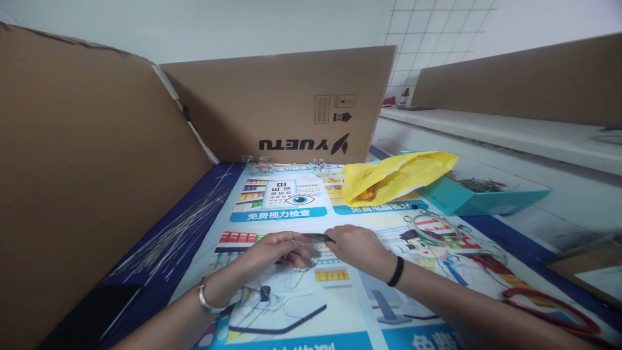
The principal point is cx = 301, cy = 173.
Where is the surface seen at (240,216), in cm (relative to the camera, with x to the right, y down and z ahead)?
(-16.1, 15.0, 40.2)

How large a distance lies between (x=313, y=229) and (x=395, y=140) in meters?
0.771

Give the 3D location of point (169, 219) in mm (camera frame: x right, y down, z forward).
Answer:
(-347, 161, 404)

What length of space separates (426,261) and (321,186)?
0.319 metres

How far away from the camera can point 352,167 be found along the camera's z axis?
52.4 cm

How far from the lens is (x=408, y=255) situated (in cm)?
28.9

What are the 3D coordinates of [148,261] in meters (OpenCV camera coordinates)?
(-0.302, 0.231, 0.303)

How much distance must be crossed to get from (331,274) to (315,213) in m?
0.165

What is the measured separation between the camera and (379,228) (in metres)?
0.349

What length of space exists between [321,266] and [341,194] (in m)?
0.248

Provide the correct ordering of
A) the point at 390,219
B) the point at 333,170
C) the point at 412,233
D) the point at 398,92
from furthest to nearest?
the point at 398,92 → the point at 333,170 → the point at 390,219 → the point at 412,233

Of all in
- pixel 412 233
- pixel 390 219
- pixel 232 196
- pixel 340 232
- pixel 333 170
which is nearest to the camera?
pixel 340 232

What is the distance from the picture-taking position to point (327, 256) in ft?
0.973

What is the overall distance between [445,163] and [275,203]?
0.447 meters

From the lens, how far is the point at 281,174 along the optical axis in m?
0.597

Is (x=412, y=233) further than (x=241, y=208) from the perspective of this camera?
No

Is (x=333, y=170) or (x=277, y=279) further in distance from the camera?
(x=333, y=170)

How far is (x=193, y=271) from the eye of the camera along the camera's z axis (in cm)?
28.1

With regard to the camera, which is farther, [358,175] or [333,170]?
[333,170]

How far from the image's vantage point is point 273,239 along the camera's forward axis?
25.7cm

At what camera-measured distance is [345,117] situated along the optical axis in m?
0.512

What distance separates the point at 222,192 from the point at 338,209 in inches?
14.72

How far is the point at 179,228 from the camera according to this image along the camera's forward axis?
1.240ft
